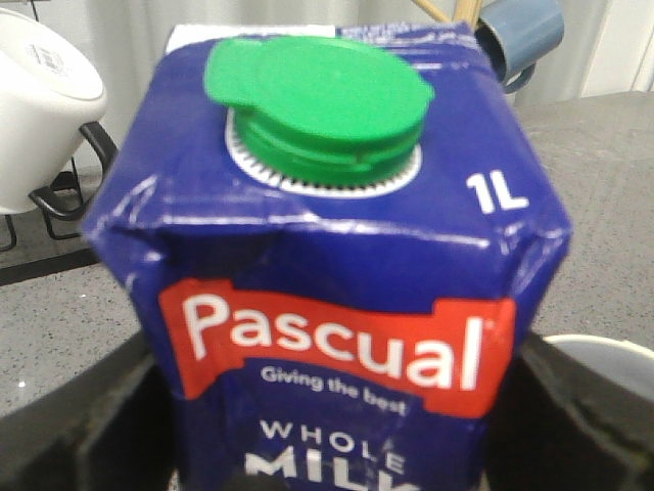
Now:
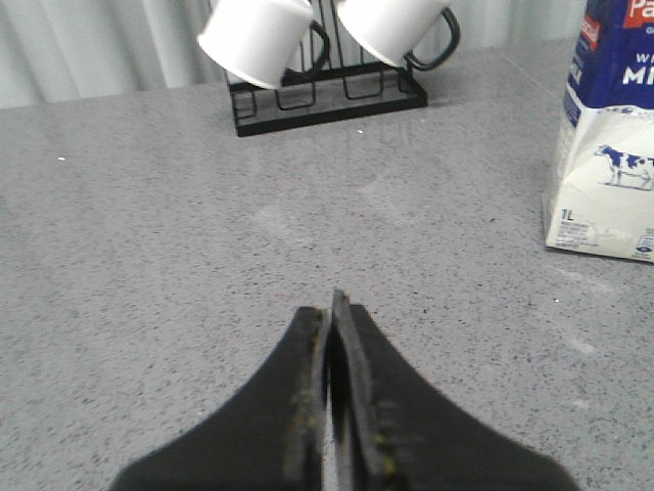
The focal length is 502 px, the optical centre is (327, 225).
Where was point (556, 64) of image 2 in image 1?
hidden
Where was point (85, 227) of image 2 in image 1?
out of view
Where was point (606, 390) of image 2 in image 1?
out of view
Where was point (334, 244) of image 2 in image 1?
out of view
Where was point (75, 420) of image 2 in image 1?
out of view
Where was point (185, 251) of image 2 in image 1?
out of view
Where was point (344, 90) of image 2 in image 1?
out of view
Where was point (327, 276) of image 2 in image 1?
out of view
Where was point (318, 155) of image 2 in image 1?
out of view
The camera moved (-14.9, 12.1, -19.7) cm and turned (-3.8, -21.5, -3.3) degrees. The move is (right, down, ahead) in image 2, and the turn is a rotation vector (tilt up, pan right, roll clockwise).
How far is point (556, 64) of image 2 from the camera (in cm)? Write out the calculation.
In image 1: hidden, so can't triangulate
Estimated depth: about 66.0 cm
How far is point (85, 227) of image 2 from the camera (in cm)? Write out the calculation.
In image 1: out of view, so can't triangulate
Estimated depth: about 44.5 cm
